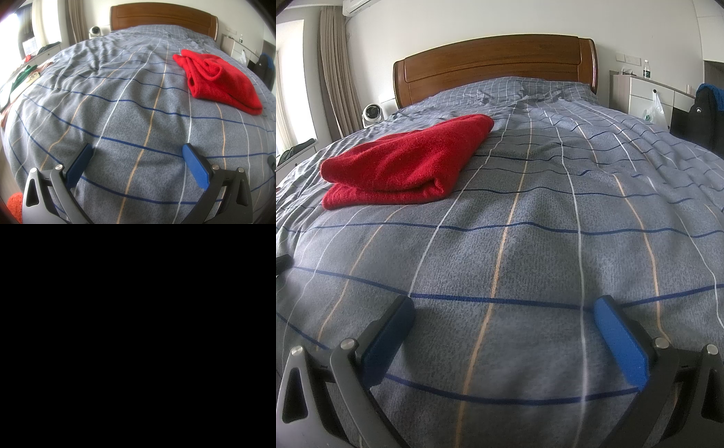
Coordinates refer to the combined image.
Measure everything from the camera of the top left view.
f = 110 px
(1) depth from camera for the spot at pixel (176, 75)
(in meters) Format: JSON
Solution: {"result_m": 0.182}
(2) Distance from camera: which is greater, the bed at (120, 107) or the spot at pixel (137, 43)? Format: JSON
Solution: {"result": "spot at pixel (137, 43)"}
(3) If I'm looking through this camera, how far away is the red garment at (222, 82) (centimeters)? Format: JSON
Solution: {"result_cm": 11.7}
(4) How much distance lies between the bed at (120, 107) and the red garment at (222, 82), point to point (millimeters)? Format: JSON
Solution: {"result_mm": 154}
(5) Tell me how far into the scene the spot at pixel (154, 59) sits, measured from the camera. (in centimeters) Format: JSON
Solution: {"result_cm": 23.9}
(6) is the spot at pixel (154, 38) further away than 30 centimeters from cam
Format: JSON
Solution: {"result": true}
